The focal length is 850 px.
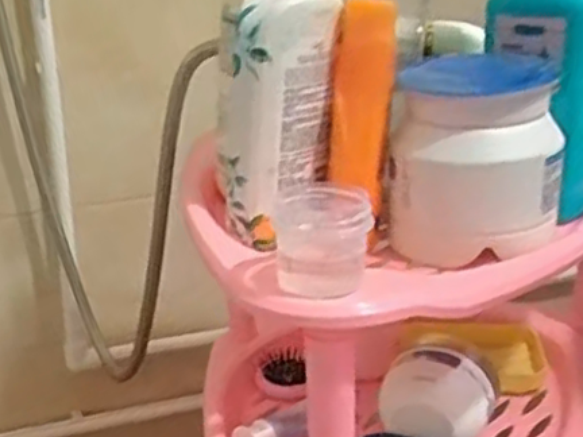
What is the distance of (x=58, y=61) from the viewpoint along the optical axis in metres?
0.874

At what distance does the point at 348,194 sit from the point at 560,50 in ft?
0.665

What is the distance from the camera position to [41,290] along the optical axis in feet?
3.171

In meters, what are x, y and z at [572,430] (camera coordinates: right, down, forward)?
(0.235, 0.179, 0.726)

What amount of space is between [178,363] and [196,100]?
1.531 ft

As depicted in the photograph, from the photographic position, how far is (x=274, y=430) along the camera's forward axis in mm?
696

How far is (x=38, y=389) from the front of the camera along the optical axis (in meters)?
1.004

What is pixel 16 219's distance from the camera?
929 millimetres

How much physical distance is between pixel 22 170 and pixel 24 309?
0.549 feet

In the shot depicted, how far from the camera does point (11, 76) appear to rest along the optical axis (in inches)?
33.64

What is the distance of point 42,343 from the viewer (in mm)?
991

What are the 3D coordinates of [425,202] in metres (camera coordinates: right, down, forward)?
(0.084, -0.009, 0.558)

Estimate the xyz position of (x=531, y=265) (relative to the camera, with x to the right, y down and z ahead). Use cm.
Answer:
(15.6, 3.2, 57.9)

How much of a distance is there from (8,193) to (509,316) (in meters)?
0.543

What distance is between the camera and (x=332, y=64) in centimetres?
57.7

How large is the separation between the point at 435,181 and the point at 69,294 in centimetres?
53.8

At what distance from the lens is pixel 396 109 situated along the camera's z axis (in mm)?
597
